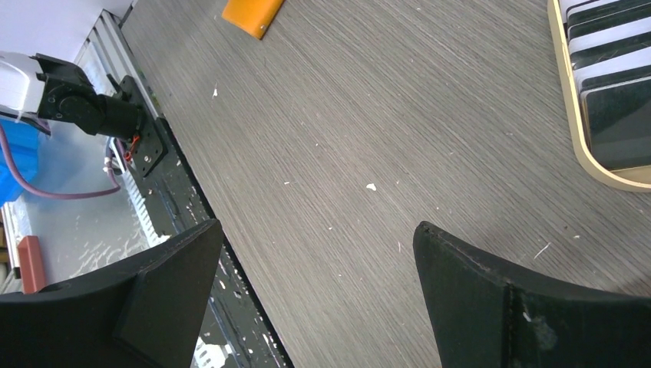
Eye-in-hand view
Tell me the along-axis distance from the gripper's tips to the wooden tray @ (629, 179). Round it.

Estimated 7 cm.

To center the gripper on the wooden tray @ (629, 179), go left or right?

Right, that's it.

